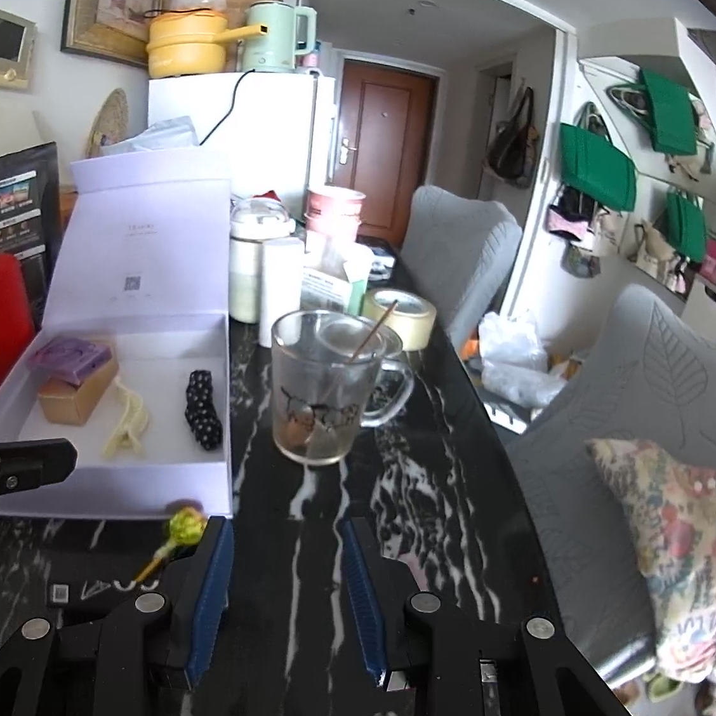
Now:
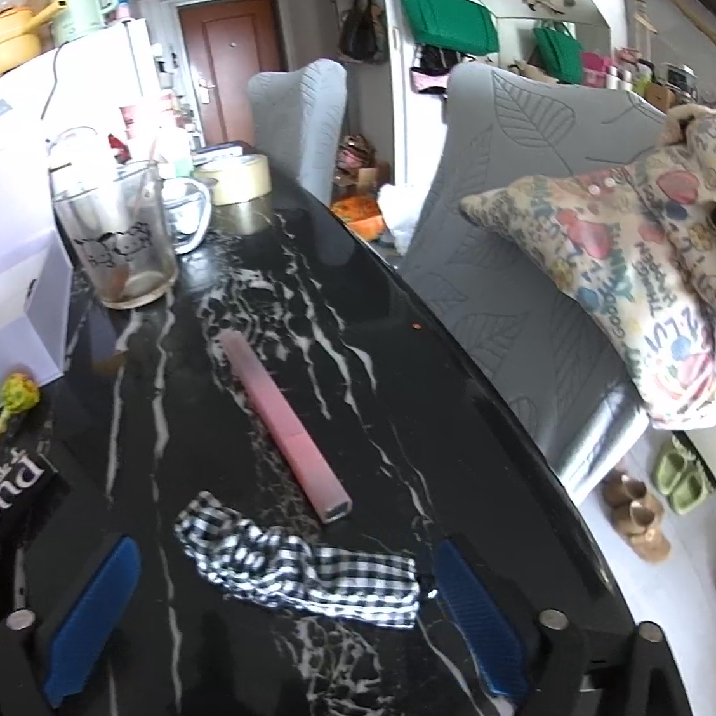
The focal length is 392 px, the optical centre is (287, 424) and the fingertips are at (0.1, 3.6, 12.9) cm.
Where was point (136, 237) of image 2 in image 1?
[345, 415]
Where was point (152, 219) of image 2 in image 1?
[362, 401]
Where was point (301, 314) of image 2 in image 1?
[457, 541]
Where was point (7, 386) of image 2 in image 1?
[182, 520]
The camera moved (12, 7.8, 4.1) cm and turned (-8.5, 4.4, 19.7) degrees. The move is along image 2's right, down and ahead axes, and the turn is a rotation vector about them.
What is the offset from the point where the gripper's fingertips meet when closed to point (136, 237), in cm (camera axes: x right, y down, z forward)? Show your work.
Same point in image 1: (345, 415)
Lens distortion: too large to triangulate
Estimated depth ≈ 24.9 cm
Right of the camera ≈ -11.1 cm
Down from the camera ≈ -13.8 cm
From the fingertips = (right, down, depth) - fingertips = (-11.1, -13.8, 24.9) - (0.1, 3.6, 12.9) = (-11.2, -17.4, 12.0) cm
Between the fingers? no
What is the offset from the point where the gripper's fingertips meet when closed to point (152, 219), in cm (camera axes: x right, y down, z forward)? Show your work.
Same point in image 1: (362, 401)
Lens distortion: too large to triangulate
Estimated depth ≈ 25.1 cm
Right of the camera ≈ -10.1 cm
Down from the camera ≈ -15.4 cm
From the fingertips = (right, down, depth) - fingertips = (-10.1, -15.4, 25.1) - (0.1, 3.6, 12.9) = (-10.2, -19.0, 12.2) cm
Between the fingers? no
